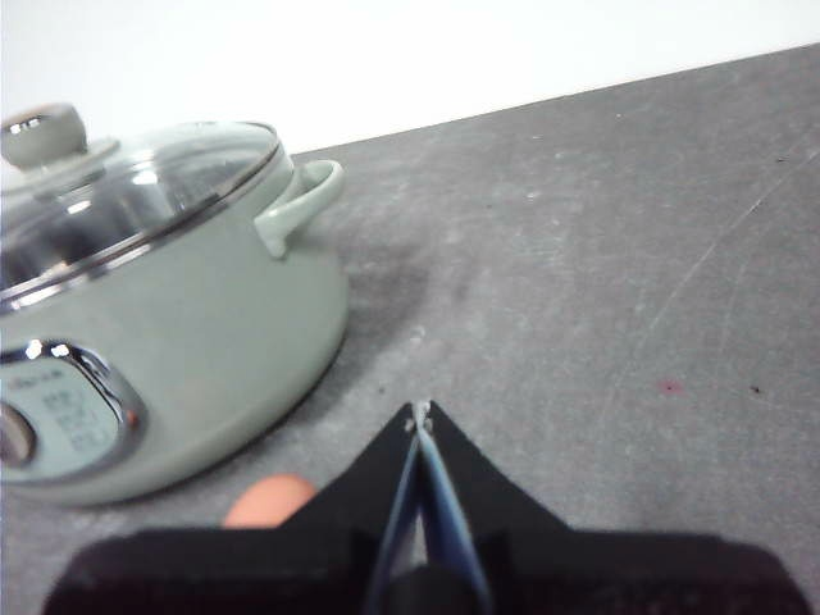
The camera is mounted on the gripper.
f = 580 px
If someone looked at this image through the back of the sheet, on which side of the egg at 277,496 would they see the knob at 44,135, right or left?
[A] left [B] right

[B] right

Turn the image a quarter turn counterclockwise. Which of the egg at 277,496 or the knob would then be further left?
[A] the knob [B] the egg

[A] the knob

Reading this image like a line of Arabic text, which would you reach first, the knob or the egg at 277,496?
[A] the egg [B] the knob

[A] the egg

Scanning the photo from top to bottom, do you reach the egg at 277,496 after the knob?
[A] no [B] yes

[B] yes

